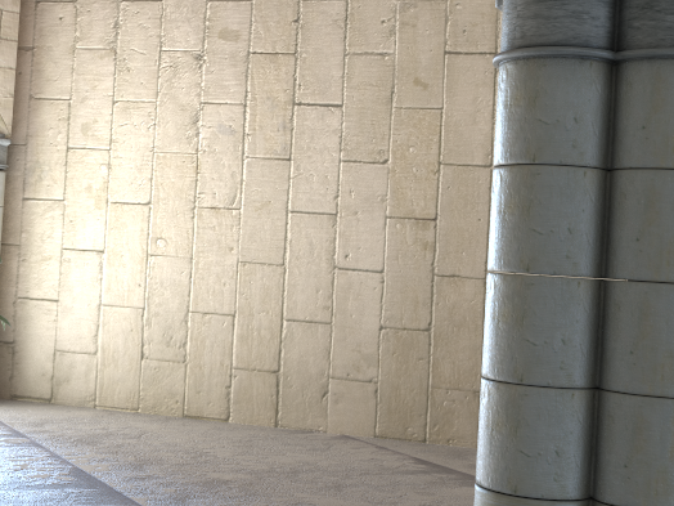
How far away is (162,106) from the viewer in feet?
24.3

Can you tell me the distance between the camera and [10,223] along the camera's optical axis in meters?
7.64

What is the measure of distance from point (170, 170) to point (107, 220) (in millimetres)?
549

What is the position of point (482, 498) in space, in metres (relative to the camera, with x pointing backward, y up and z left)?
(-2.48, -0.53, -0.31)

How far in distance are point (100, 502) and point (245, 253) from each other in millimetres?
2774

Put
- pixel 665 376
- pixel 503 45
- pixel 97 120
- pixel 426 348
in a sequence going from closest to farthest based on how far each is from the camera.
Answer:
pixel 665 376 → pixel 503 45 → pixel 426 348 → pixel 97 120

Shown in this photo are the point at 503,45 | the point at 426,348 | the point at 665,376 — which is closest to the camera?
the point at 665,376

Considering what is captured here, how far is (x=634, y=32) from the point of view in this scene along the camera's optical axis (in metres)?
2.41

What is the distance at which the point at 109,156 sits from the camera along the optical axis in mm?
7483

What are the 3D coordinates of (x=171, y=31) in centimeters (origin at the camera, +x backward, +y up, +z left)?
(-740, 145, 108)

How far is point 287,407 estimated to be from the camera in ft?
23.5

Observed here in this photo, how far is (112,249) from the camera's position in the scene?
7463 mm

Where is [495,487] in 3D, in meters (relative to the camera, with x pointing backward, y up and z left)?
(-2.45, -0.50, -0.34)

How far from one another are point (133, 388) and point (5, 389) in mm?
928

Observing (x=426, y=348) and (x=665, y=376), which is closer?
(x=665, y=376)

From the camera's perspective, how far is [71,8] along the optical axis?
757 cm

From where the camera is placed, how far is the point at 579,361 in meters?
2.42

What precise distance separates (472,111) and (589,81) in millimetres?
4572

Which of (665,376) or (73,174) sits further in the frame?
(73,174)

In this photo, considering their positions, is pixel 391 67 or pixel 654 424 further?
pixel 391 67

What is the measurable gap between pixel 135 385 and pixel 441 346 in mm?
2019

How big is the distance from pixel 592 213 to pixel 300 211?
4820mm

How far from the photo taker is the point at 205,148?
7.33 metres
